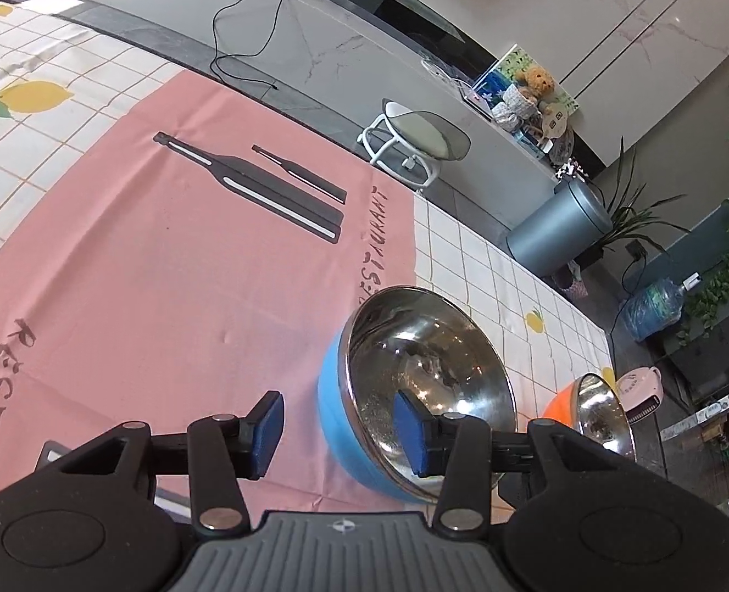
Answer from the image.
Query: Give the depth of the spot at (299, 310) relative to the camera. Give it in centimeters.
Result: It's 27.7 cm away.
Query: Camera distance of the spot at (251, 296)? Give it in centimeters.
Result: Somewhere near 26.0 cm.
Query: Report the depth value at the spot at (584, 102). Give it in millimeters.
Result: About 1409 mm from the camera.
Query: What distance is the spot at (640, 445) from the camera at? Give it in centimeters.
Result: Close to 144.8 cm.
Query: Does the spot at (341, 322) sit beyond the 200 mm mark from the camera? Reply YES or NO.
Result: YES
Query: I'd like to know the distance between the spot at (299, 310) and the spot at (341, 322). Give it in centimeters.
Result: The distance is about 3.3 cm.
